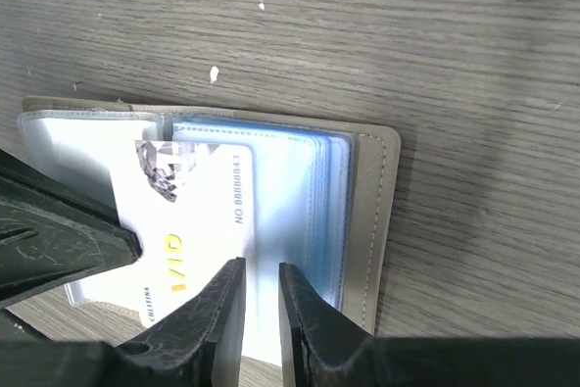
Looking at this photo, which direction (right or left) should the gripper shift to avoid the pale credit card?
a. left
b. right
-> b.
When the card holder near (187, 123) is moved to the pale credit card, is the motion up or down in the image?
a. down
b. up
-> a.
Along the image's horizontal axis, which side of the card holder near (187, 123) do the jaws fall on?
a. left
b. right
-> b.
